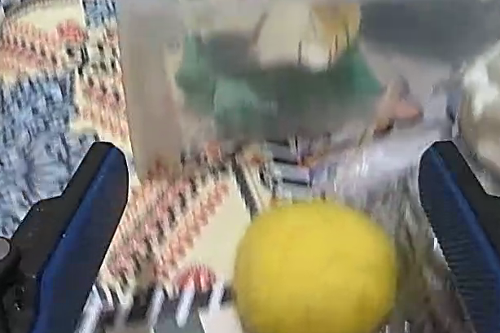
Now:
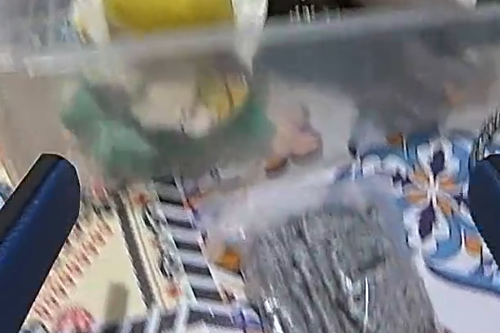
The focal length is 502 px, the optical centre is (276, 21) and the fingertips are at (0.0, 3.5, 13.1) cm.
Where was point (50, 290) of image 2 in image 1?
[169, 250]
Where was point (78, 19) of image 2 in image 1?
out of view
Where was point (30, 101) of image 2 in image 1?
[156, 55]
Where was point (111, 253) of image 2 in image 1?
[230, 212]
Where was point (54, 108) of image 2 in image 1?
[171, 68]
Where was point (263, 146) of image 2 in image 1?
[369, 111]
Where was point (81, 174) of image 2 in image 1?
[188, 141]
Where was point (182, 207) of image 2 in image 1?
[298, 166]
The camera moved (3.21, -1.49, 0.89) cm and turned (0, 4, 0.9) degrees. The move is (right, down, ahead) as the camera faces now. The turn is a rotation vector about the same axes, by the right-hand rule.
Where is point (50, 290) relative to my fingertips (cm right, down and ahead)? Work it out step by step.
In image 1: (169, 250)
Lens distortion: too large to triangulate
Estimated depth ≈ 14.2 cm
Right of the camera ≈ -7.8 cm
Down from the camera ≈ 9.3 cm
Offset = (right, down, depth) − fingertips = (-7.8, 9.3, 14.2) − (0.0, 3.5, 13.1) = (-7.8, 5.8, 1.1) cm
Would the fingertips close on that exact spot? no
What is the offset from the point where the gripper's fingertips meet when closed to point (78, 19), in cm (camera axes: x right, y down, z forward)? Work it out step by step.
In image 1: out of view, so can't triangulate
Estimated depth ≈ 18.9 cm
Right of the camera ≈ -7.9 cm
Down from the camera ≈ -0.1 cm
Offset = (right, down, depth) − fingertips = (-7.9, -0.1, 18.9) − (0.0, 3.5, 13.1) = (-7.9, -3.6, 5.8) cm
Would the fingertips close on that exact spot? no
